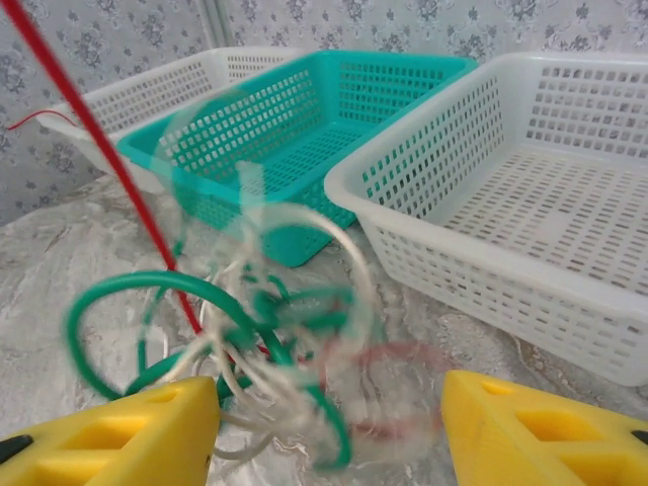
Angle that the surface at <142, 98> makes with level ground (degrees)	78
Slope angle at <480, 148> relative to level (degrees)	76
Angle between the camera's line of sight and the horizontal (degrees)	39
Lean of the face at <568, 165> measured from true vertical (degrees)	89
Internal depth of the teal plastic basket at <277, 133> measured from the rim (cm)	10.1
